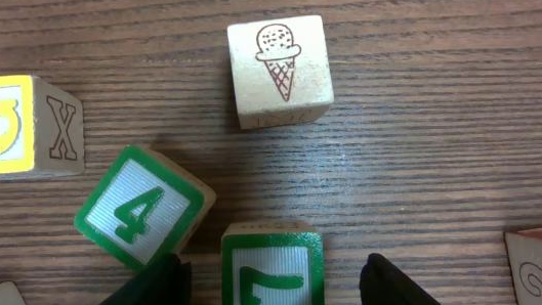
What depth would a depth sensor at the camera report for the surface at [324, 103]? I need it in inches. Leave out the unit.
4.1
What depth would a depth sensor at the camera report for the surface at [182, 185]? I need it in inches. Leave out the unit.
3.9
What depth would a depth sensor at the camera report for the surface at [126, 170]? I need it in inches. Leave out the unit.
3.9
